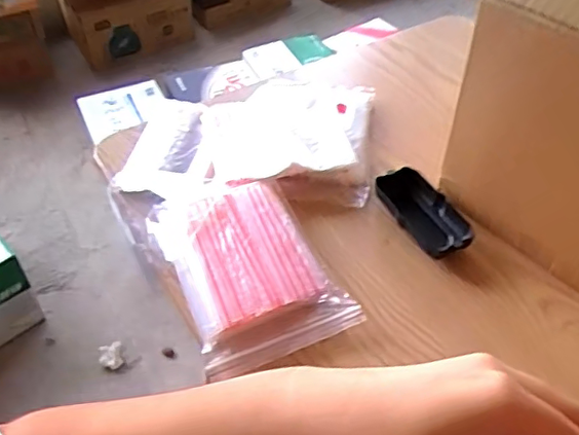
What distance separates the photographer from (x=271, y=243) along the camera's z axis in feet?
1.83

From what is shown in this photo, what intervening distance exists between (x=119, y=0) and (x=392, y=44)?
1.48 m

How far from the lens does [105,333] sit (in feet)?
4.56

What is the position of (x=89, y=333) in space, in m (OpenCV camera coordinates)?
(-0.471, 0.273, 1.392)

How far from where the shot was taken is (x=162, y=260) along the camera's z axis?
0.57m

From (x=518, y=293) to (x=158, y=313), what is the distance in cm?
103.0

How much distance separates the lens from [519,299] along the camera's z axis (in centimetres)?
54.1

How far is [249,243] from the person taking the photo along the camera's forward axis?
1.832 ft

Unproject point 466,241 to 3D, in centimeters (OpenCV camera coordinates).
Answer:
(16.8, 2.2, 56.0)

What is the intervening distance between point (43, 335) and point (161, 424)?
4.023 feet

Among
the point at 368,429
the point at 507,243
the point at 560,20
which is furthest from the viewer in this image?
the point at 507,243

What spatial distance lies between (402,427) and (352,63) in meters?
0.67

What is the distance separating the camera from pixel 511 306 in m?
0.54

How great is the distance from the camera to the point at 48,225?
5.435ft

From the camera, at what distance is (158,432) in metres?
0.31

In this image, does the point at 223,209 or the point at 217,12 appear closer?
the point at 223,209

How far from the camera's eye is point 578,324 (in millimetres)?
524

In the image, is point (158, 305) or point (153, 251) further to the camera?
point (158, 305)

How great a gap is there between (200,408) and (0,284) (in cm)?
117.4

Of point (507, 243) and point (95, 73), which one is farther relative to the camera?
point (95, 73)

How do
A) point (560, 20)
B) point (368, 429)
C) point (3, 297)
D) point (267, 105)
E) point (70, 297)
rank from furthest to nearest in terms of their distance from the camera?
point (70, 297)
point (3, 297)
point (267, 105)
point (560, 20)
point (368, 429)

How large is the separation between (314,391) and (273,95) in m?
0.51

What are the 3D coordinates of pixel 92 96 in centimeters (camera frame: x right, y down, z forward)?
(-52.4, -32.3, 156.5)
